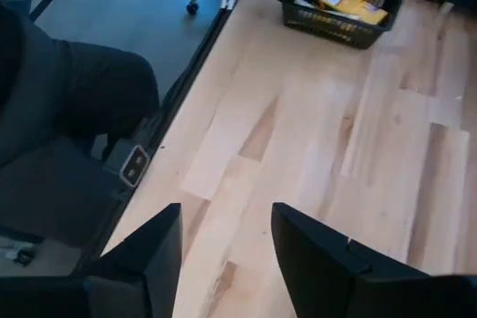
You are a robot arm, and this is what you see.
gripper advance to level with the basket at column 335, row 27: 36.1 cm.
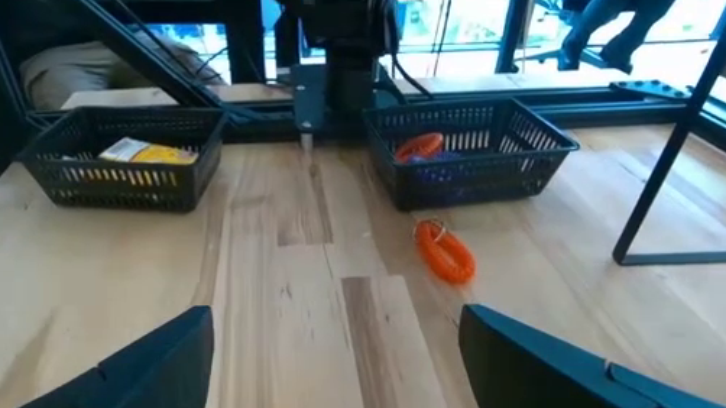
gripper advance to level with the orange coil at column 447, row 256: 22.2 cm.
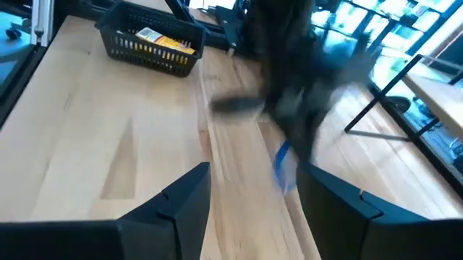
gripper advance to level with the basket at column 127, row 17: 36.2 cm.
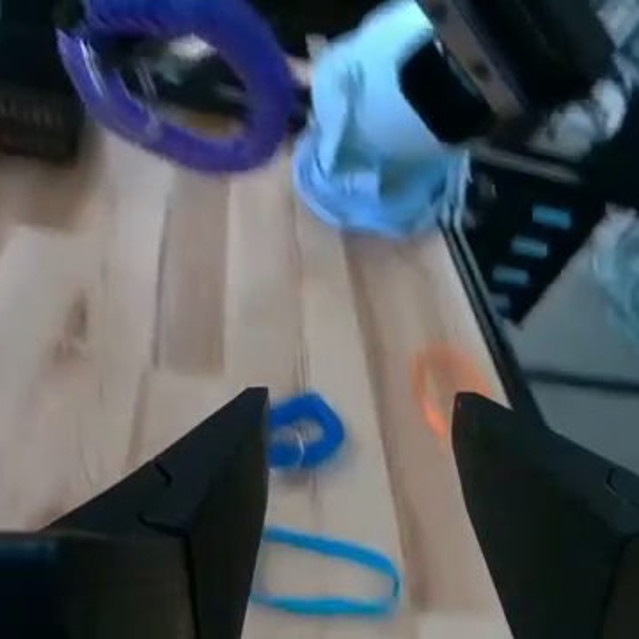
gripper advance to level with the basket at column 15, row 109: 30.6 cm.
